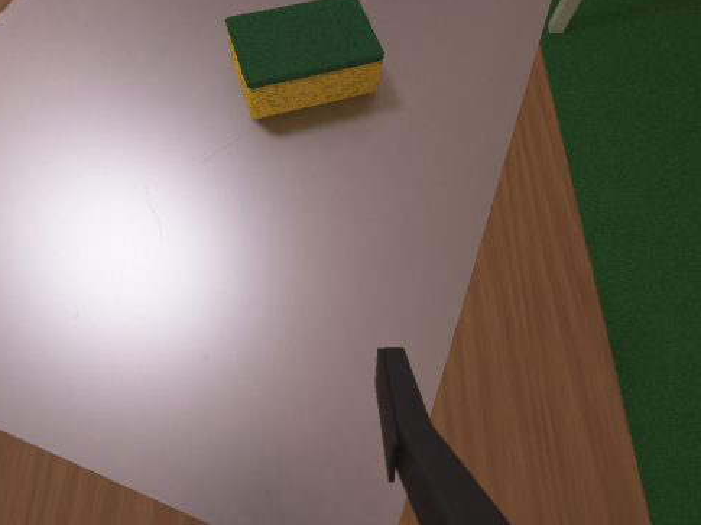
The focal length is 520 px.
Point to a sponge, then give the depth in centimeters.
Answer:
(304, 54), 32.3 centimeters

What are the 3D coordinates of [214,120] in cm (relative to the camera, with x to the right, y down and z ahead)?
(-9.2, -9.5, 34.0)

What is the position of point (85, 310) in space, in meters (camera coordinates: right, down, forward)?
(-0.148, 0.027, 0.283)

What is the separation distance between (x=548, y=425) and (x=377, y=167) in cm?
18.1

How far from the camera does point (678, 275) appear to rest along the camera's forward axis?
1.345 meters

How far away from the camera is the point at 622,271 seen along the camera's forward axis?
1.336 meters

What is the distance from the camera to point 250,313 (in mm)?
290

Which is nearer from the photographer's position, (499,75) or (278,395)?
(278,395)

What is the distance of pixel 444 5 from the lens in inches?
15.81

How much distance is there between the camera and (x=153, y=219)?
1.011 feet

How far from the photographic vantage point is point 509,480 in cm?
26.9

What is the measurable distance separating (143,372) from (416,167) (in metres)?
0.207

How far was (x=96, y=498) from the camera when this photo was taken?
24.8 cm

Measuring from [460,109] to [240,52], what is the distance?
0.506 ft

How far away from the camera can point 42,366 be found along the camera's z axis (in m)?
0.269

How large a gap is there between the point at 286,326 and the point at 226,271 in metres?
0.049
